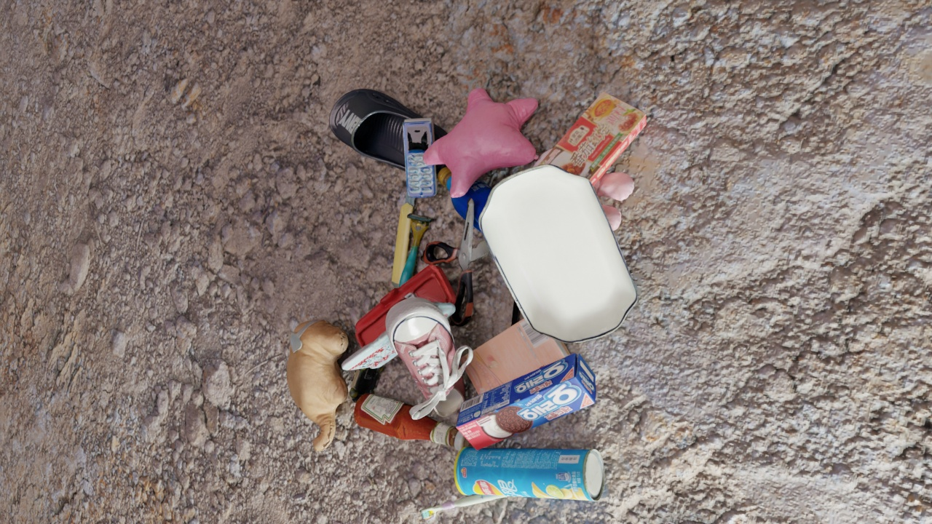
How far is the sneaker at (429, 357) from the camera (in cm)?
97.0
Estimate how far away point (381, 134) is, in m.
1.079
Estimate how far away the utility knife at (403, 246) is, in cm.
112.8
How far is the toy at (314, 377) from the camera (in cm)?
118.2
